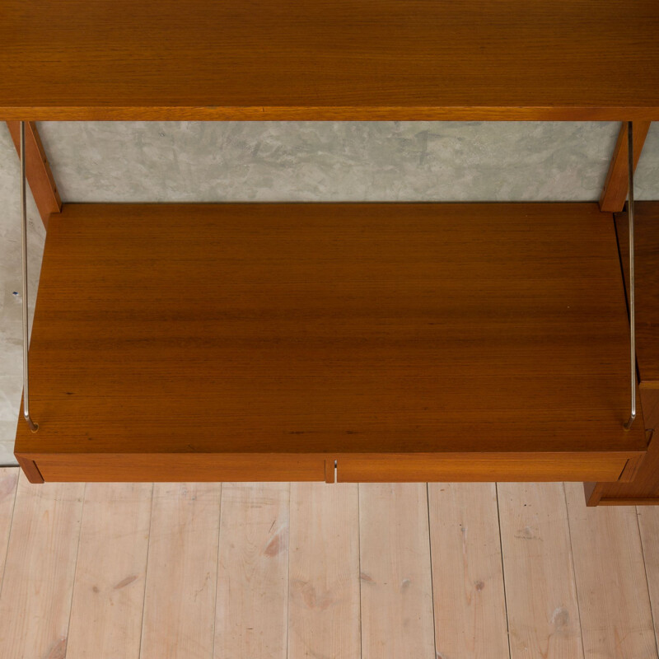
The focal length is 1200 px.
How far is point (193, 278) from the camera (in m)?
1.662
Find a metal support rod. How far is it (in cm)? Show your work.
Pixel: (25, 314)
Edge pixels: (23, 121), (33, 430)
Size in pixels = √((33 - 23)² + (430 - 121)²) = 309 px
Actual size ≈ 39.6 cm
Depth = focal length · actual size / size in pixels = 1200 · 39.6 / 309 = 153.8 cm
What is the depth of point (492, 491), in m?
2.084
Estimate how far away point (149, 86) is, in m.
1.386
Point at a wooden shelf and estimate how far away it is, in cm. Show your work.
Pixel: (332, 342)
Edge pixels: (30, 347), (623, 342)
Size in pixels = √((623 - 30)² + (347 - 342)²) = 593 px
Actual size ≈ 79.4 cm
Depth = focal length · actual size / size in pixels = 1200 · 79.4 / 593 = 160.7 cm
